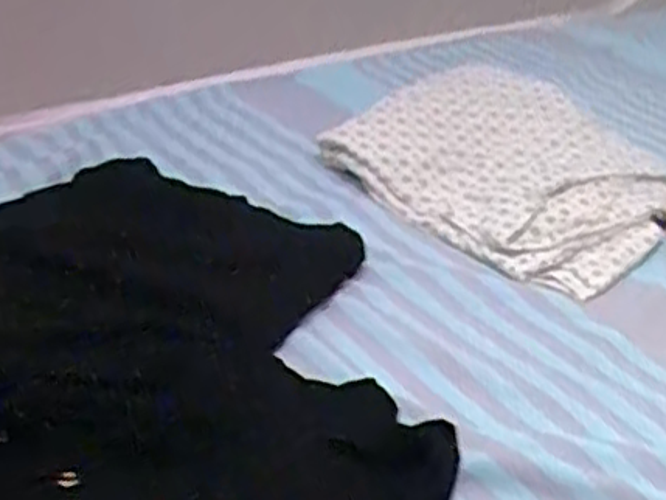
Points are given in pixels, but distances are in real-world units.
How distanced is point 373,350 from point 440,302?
4.80 inches

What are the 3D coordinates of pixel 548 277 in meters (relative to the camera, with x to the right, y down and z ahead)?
(0.187, 0.024, 0.788)

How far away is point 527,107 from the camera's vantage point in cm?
99.7

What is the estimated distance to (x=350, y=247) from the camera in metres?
0.814

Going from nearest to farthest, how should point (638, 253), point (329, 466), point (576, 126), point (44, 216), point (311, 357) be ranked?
point (329, 466), point (311, 357), point (44, 216), point (638, 253), point (576, 126)

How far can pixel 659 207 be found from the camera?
35.13 inches

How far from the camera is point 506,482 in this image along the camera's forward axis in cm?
55.9

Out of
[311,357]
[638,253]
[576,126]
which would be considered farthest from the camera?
[576,126]

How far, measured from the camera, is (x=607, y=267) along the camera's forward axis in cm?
81.5

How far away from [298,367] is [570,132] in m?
0.460

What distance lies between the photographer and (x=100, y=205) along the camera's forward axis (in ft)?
2.579

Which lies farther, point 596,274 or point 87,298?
point 596,274

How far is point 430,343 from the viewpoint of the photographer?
0.701m

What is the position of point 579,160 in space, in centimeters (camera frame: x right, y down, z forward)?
(25.1, -9.1, 92.3)

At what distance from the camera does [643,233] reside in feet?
2.831

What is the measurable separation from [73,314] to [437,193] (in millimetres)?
375

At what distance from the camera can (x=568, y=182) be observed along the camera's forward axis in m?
0.892

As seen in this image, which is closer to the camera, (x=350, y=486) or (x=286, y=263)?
(x=350, y=486)

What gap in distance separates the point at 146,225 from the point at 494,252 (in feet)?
0.995

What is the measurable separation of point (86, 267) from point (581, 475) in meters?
0.399

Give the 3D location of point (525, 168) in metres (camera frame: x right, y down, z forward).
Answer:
(0.190, -0.081, 0.898)

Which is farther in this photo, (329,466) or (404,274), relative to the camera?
(404,274)

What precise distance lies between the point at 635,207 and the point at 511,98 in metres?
0.201
